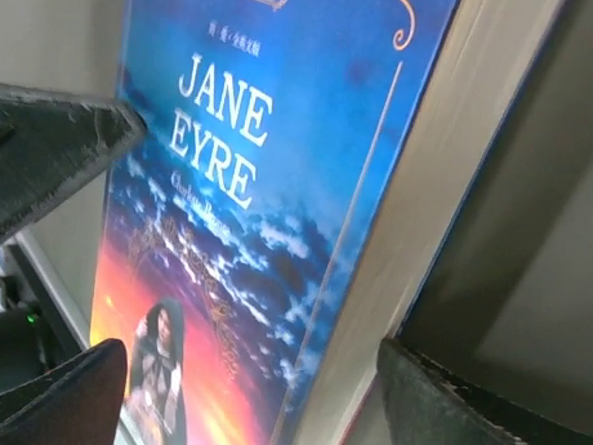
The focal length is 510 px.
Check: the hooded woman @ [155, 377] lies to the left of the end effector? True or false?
true
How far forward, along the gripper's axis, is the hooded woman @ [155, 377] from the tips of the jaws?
It's 1.1 inches.
